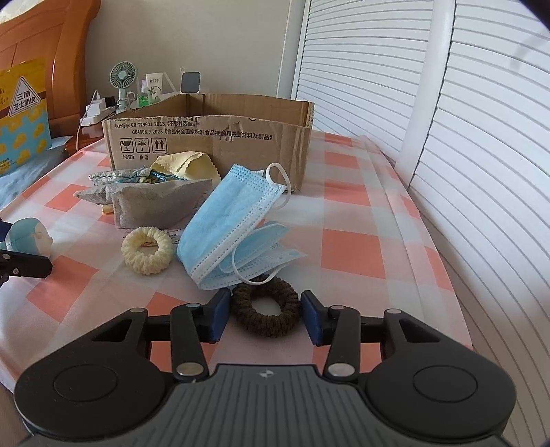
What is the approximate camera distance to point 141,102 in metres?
0.712

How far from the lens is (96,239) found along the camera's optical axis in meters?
0.198

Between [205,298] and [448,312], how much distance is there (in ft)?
0.637

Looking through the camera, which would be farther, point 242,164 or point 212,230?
point 242,164

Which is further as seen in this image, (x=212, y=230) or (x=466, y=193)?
(x=466, y=193)

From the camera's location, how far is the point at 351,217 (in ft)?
0.858

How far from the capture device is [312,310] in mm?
111

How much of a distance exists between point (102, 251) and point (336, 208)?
23.7 cm

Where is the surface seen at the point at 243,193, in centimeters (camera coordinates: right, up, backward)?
(-1.7, 2.9, -17.3)

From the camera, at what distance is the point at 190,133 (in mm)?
249

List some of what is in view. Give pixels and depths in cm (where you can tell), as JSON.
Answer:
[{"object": "yellow cloth", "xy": [185, 167], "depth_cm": 24.7}, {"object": "toy", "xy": [29, 237]}, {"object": "cream scrunchie", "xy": [147, 249]}, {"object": "blue face mask", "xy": [223, 224], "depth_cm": 16.6}, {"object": "brown hair scrunchie", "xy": [264, 311]}]

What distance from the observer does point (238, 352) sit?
0.448 feet

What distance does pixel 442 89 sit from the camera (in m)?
0.284

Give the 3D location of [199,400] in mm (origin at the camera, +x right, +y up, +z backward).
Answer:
(-15, -35, -45)

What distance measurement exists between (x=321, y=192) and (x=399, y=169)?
22.4 cm

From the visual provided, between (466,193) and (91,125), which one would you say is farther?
(91,125)

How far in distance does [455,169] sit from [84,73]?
1141 millimetres

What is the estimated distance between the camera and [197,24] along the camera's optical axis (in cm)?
73.0
